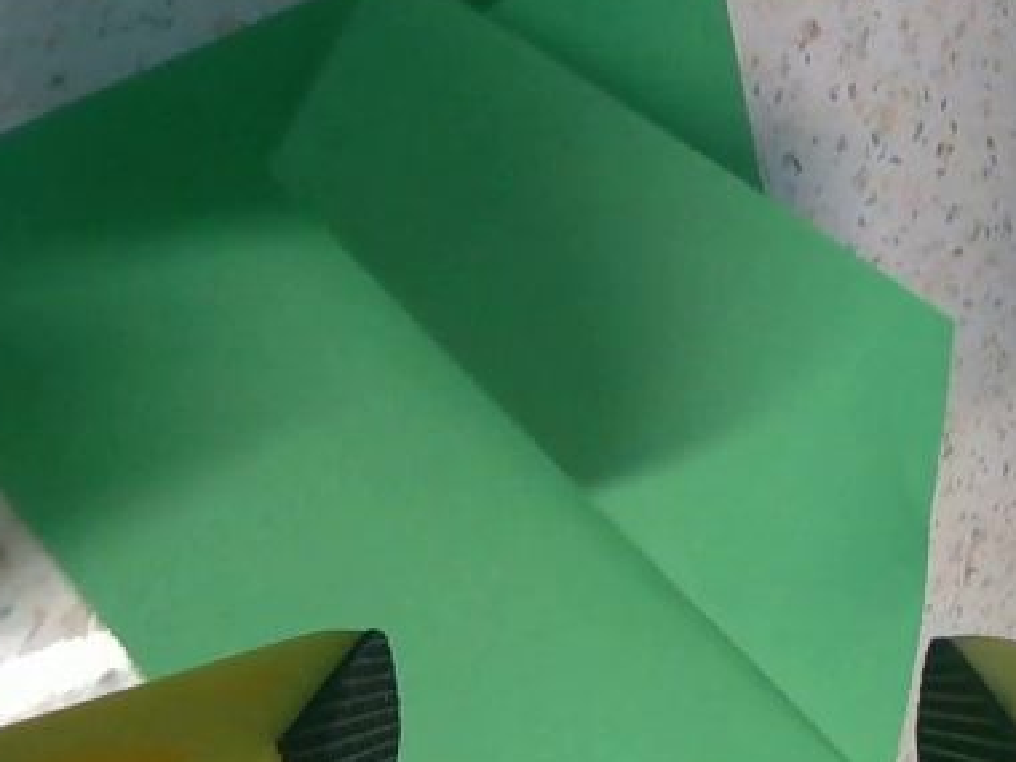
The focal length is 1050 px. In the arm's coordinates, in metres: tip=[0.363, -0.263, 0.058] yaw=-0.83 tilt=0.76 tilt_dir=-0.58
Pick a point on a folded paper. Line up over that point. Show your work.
Folded paper: at (455, 413)
Where the gripper would land: (407, 508)
Offset right in the picture: about 0.007 m
Offset up in the picture: about 0.010 m
Picture right, in the arm's axes = (cos(yaw), sin(yaw)) = (cos(-0.83), sin(-0.83)) = (0.675, -0.738)
Picture up, in the arm's axes = (-sin(yaw), cos(yaw)) = (0.738, 0.675)
Move = offset right * picture right + offset up * picture up = 0.007 * (0.675, -0.738) + 0.010 * (0.738, 0.675) = (0.012, 0.002) m
Target = tip + move = (0.363, -0.263) + (0.012, 0.002) = (0.375, -0.261) m
Length of the move = sqrt(0.012^2 + 0.002^2) = 0.012 m
Already lined up (within 0.02 m)? 0.012 < 0.02, so yes
